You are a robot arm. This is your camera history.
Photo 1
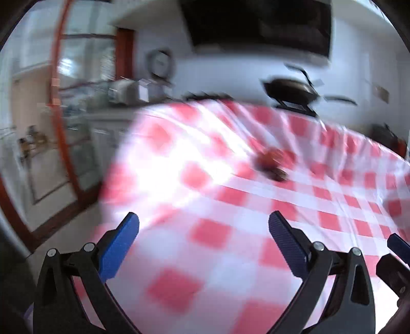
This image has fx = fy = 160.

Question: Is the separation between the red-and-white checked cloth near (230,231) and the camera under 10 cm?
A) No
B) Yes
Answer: A)

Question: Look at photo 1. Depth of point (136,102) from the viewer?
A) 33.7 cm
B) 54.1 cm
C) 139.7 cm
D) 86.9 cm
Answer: D)

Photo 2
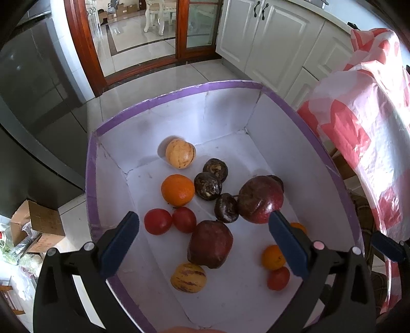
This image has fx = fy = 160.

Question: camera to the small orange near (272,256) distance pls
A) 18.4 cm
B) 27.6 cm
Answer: A)

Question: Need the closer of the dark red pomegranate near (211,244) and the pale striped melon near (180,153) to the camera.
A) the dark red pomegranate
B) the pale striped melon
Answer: A)

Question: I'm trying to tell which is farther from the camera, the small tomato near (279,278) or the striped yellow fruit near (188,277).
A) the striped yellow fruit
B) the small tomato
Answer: B)

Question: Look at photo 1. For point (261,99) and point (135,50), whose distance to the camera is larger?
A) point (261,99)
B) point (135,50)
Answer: B)

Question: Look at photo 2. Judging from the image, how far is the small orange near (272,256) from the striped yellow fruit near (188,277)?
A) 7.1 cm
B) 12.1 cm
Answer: B)

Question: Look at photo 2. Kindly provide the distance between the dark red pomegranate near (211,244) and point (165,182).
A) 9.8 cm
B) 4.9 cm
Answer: A)

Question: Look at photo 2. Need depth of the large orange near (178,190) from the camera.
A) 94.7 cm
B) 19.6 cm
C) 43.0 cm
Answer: B)

